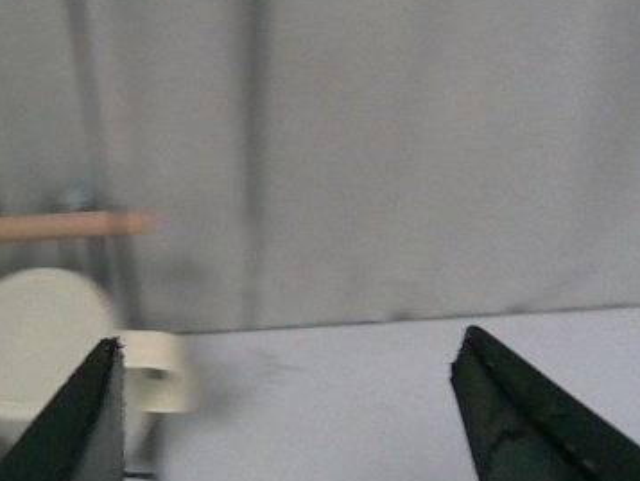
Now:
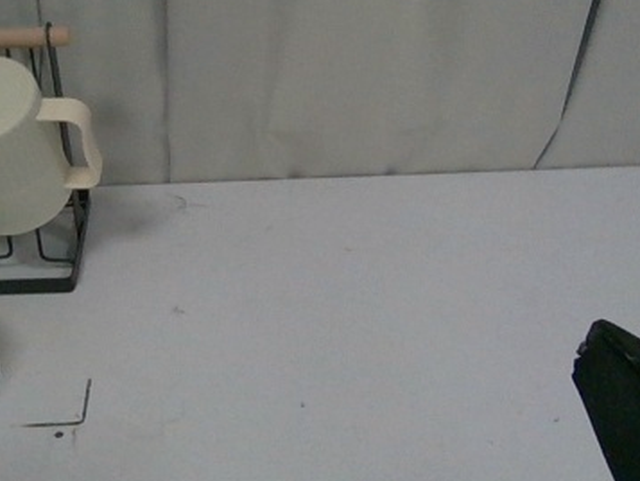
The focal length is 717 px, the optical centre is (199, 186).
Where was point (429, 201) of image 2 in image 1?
[576, 358]
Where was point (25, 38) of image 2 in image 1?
[85, 228]
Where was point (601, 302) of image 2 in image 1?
out of view
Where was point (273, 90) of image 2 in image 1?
[386, 236]
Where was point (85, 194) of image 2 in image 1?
hidden
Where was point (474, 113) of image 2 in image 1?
[632, 251]
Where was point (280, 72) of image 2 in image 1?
[396, 217]
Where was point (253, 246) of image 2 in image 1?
[369, 439]
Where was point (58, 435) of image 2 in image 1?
out of view
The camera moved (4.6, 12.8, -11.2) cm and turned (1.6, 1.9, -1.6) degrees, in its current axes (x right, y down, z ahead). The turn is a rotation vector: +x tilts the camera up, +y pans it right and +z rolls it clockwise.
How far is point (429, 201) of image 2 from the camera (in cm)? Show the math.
In image 1: (576, 358)
Lens distortion: small
Corrected for the turn = (576, 358) rotated by (-1.6, -1.9, 1.6) degrees = (544, 386)
Disparity in y = 386 - 201 = 185 px
Pixels from centre = 386 - 186 = 200 px
Depth = (focal length · move down - pixels from centre · move ahead) / disparity = (717 · 12.8 - 200 · (-11.2)) / 185 = (9177.6 - (-2240)) / 185 = 11417.6 / 185 = 61.7 cm
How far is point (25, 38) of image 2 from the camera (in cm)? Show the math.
In image 1: (85, 228)
Lens distortion: small
Corrected for the turn = (85, 228) rotated by (-1.6, -1.9, 1.6) degrees = (59, 245)
Disparity in y = 245 - 38 = 207 px
Pixels from centre = 245 - 186 = 59 px
Depth = (focal length · move down - pixels from centre · move ahead) / disparity = (717 · 12.8 - 59 · (-11.2)) / 207 = (9177.6 - (-660.8)) / 207 = 9838.4 / 207 = 47.5 cm
